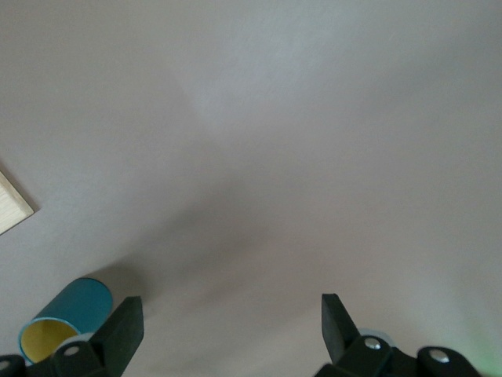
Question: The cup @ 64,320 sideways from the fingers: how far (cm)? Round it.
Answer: left: 21 centimeters

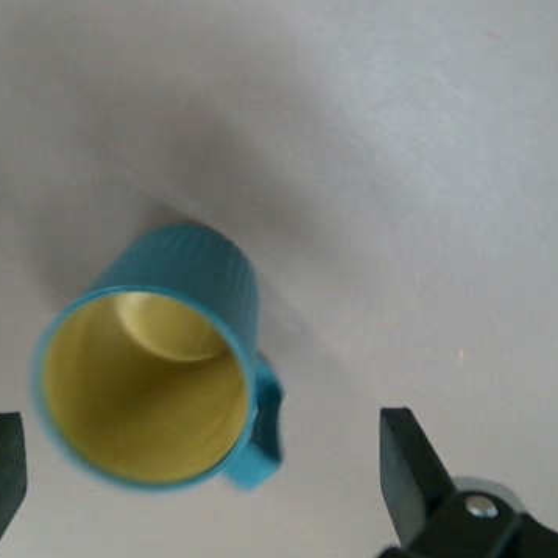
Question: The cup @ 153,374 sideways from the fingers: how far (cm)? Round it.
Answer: left: 3 centimeters

